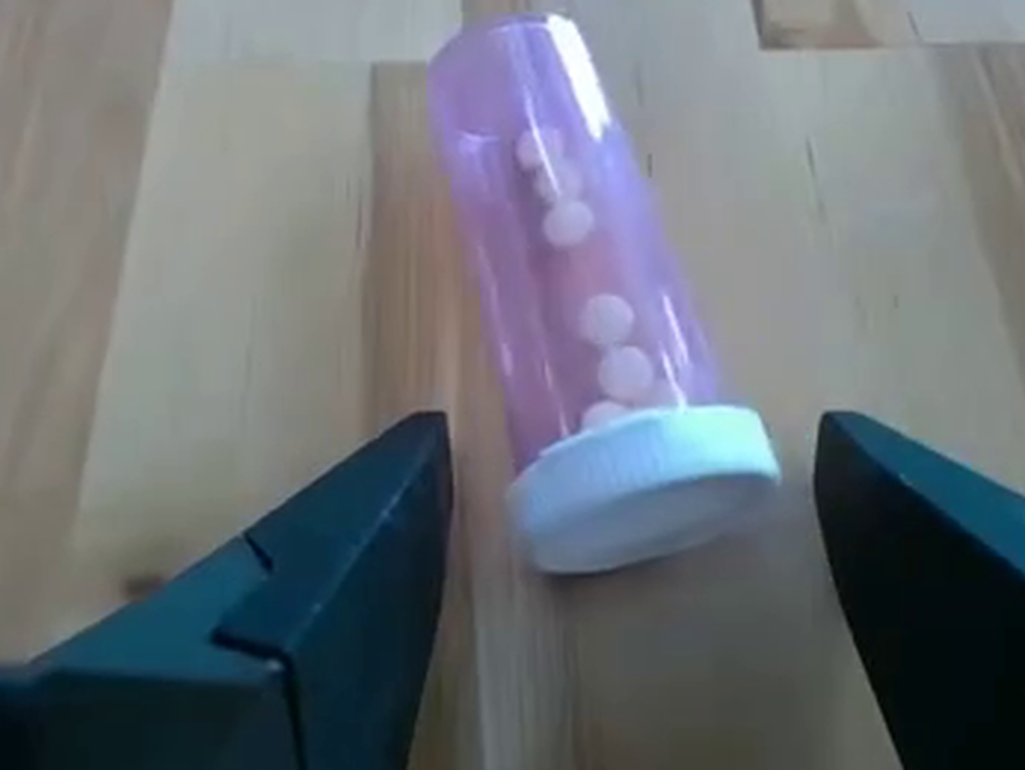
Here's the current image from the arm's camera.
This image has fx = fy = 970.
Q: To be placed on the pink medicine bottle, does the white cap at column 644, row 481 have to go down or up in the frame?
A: up
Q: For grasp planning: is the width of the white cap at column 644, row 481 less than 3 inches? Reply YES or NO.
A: YES
